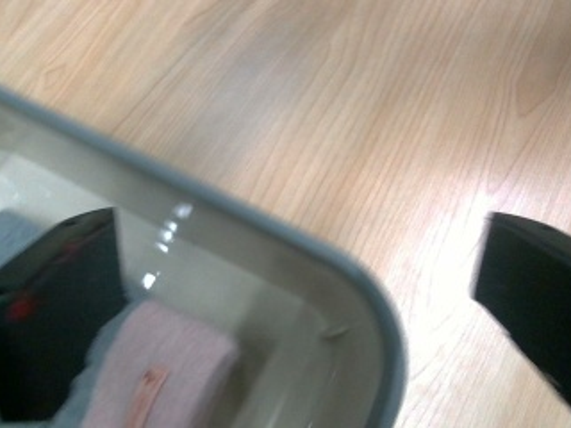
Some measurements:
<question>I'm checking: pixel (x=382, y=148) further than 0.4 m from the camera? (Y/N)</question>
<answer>N</answer>
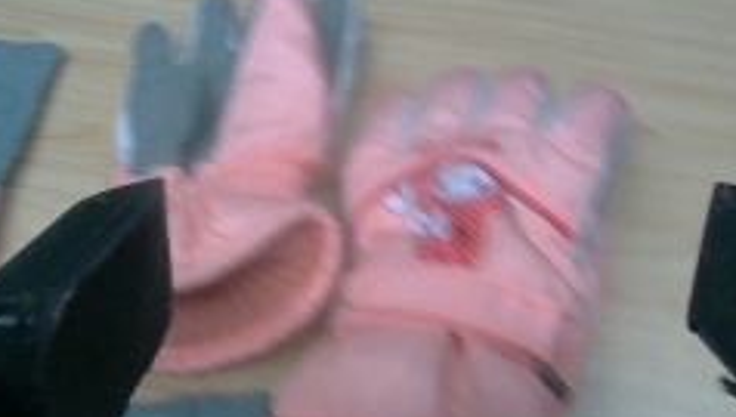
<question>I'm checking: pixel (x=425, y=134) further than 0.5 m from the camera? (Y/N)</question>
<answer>N</answer>
